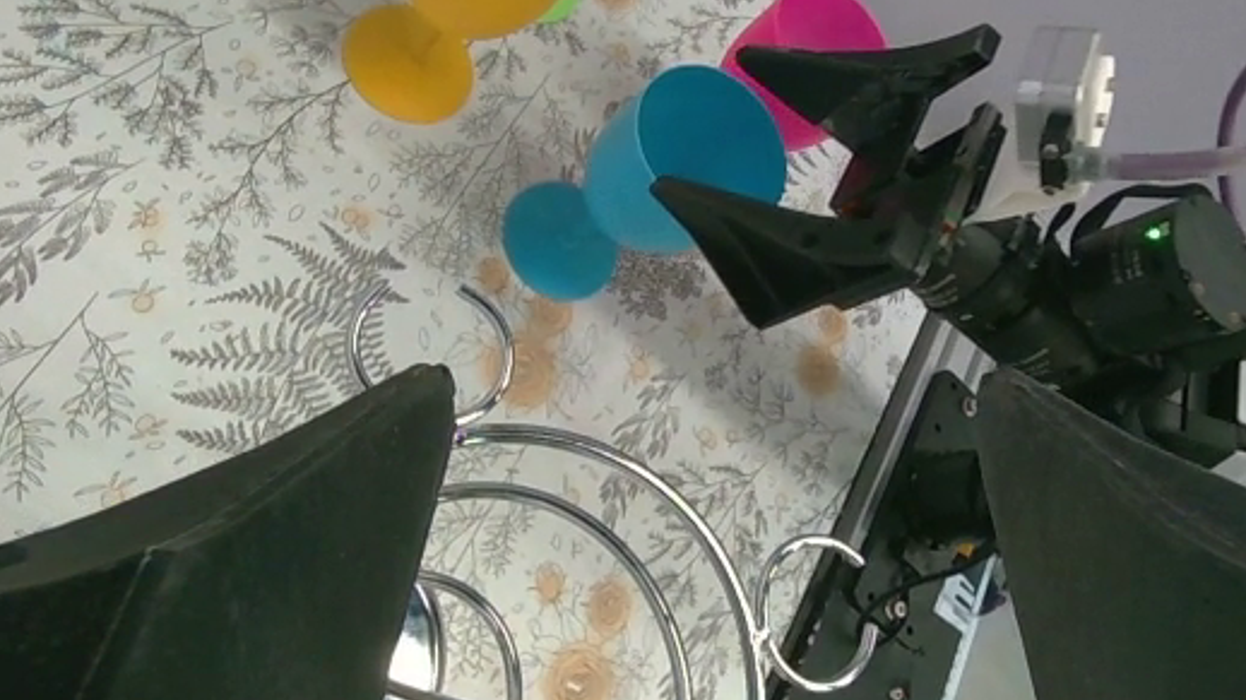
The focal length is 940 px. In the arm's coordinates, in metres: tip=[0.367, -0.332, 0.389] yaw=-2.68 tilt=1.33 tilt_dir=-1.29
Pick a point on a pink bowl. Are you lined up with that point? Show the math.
Pink bowl: pixel (814, 15)
Where the gripper would land if lowered straight down: (248, 557)
Error right in the picture ≈ 0.212 m
Error up in the picture ≈ 0.292 m
Picture right, in the arm's axes = (cos(yaw), sin(yaw)) = (cos(-2.68), sin(-2.68)) = (-0.895, -0.445)
Picture up, in the arm's axes = (-sin(yaw), cos(yaw)) = (0.445, -0.895)
Move = error right × picture right + error up × picture up = 0.212 × (-0.895, -0.445) + 0.292 × (0.445, -0.895) = (-0.060, -0.356) m
Target = tip + move = (0.367, -0.332) + (-0.060, -0.356) = (0.307, -0.688) m
Length of the move = √((-0.060)² + (-0.356)²) = 0.361 m
Lined up (within 0.02 m)? 0.361 ≥ 0.02, so no
